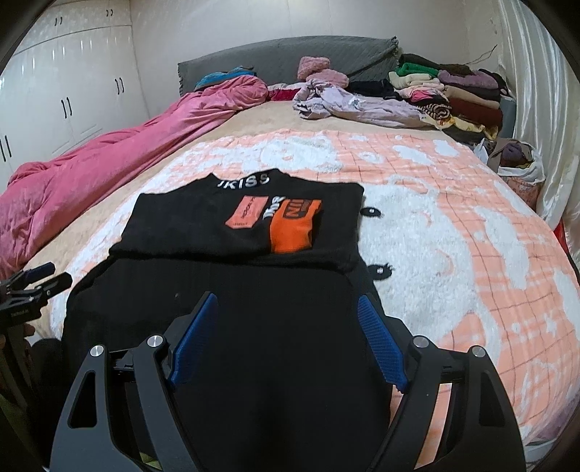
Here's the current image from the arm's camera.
How far is point 392,87 from where the picture was taken?
[A] 1.402m
[B] 0.649m
A
If you measured from the camera, would point 376,226 or point 227,384 be closer?
[A] point 227,384
[B] point 376,226
A
Which object lies further away from the lens, point 186,388 or point 103,224?
[A] point 103,224
[B] point 186,388
A
